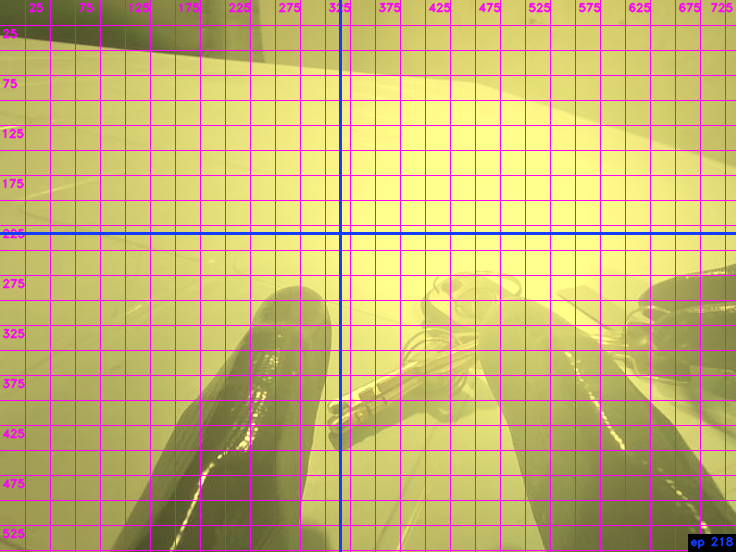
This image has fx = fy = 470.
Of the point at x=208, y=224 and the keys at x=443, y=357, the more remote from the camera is the point at x=208, y=224.
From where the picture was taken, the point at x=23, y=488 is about 3.9 in away.
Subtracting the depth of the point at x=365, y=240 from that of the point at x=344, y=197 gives 1.8 in.
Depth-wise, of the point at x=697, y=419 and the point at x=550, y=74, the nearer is the point at x=697, y=419.
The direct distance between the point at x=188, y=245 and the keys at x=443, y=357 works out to 4.7 in.
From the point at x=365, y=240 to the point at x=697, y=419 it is 5.7 in.
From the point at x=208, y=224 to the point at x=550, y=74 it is 33.5 in.
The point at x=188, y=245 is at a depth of 7.7 in.
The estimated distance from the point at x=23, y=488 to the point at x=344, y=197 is 7.9 in.
